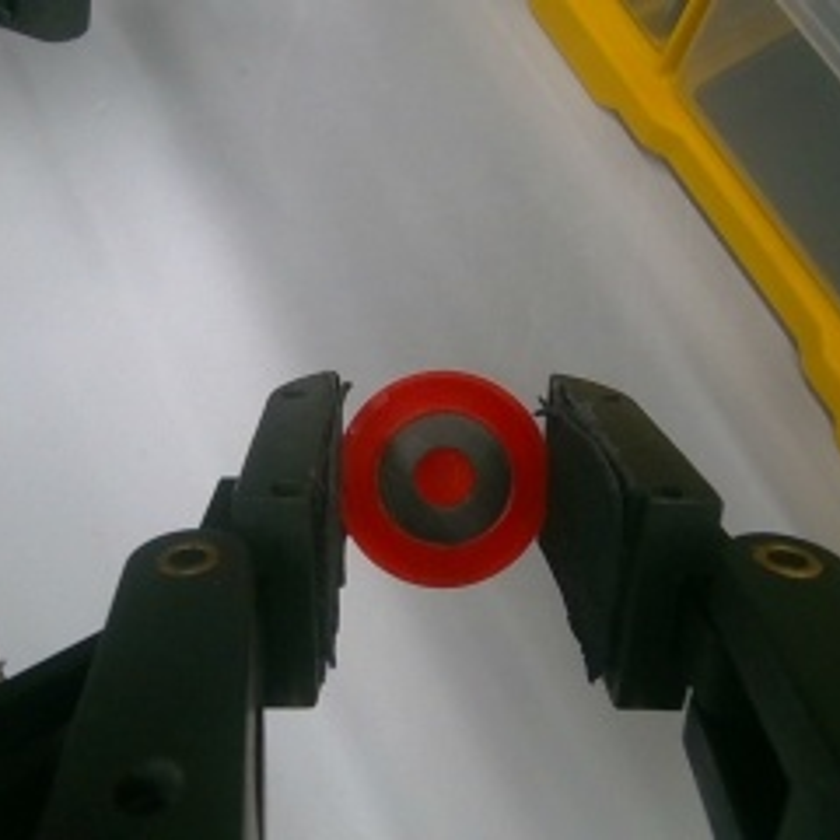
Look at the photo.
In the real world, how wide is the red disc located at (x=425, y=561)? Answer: Looks like 0.023 metres.
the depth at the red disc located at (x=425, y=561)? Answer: Estimated at 0.087 metres.
